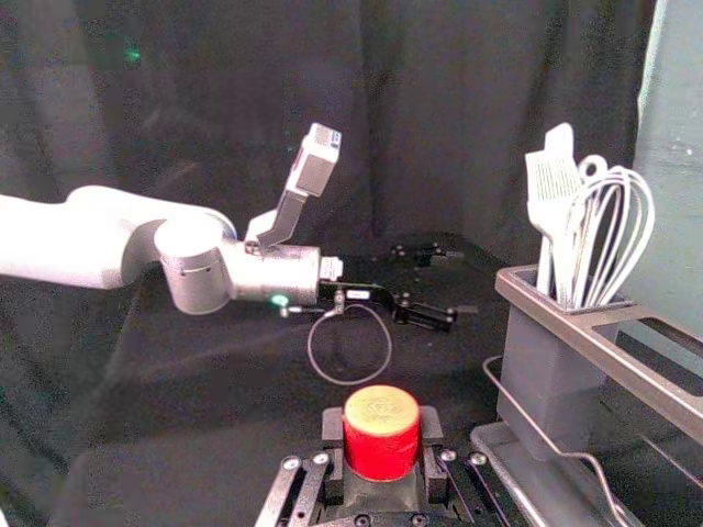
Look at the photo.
How far is the cap at column 381, row 445 to the point at column 200, row 259? Use a full sentence. Answer: Taking depth into account, the cap at column 381, row 445 and the point at column 200, row 259 are 291 millimeters apart.
What depth would a depth sensor at the camera report for the cap at column 381, row 445? Use a full sentence. Answer: In camera coordinates, the cap at column 381, row 445 has a depth of 128 millimeters.
Say whether the point at column 200, row 259 sits closer to the lens than the point at column 158, row 277 does. Yes or no? Answer: Yes
Distance of the point at column 164, row 91 from the lens? Use a full sentence. Answer: The point at column 164, row 91 is at a depth of 699 millimeters.
does the point at column 595, row 80 sit further than 300 millimeters away from the lens
Yes or no? Answer: Yes
Estimate the distance between the camera and the point at column 627, row 55. Use a full sentence. Answer: In camera coordinates, the point at column 627, row 55 has a depth of 737 millimeters.
how far away is the point at column 76, row 204 from the camera in this shot
Use a full sentence. Answer: In camera coordinates, the point at column 76, row 204 has a depth of 404 millimeters.
Camera-to-point at column 146, row 20 range? Use a full sentence. Answer: In this image, the depth of the point at column 146, row 20 is roughly 655 millimeters.
